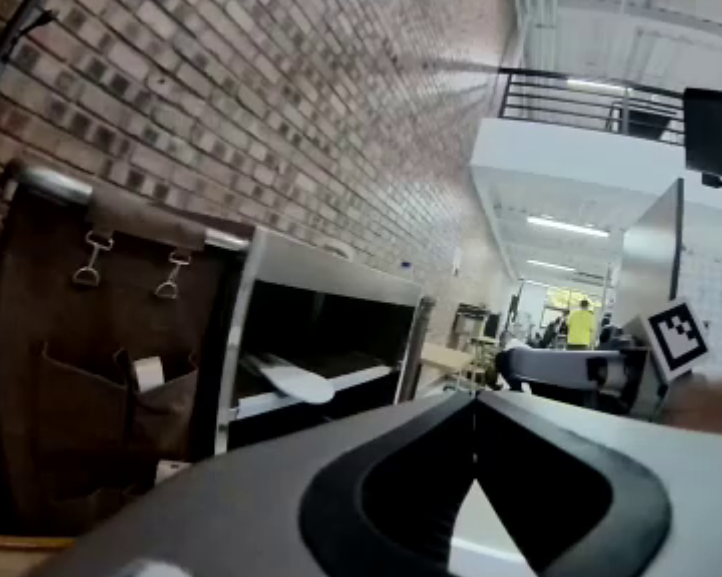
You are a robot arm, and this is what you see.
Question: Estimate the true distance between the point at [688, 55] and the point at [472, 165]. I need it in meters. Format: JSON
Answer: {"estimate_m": 4.11}

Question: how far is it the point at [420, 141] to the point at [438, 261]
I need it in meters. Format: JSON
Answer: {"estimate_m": 1.20}

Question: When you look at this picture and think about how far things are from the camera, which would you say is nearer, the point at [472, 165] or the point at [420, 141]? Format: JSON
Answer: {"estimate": "point at [420, 141]"}

